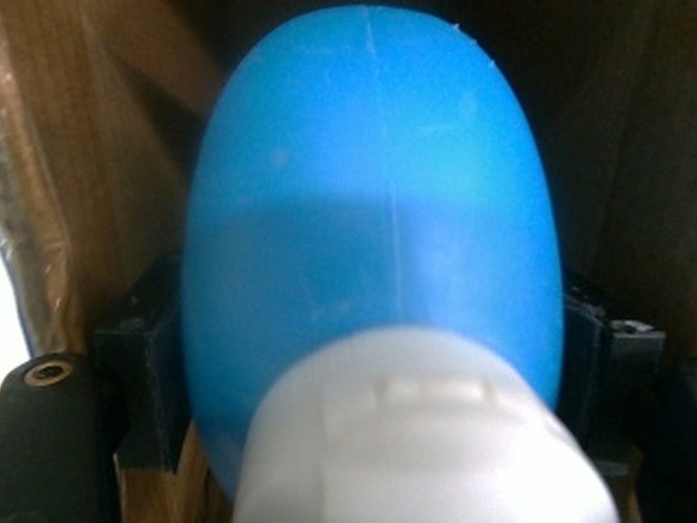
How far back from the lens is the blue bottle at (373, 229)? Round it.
3 inches
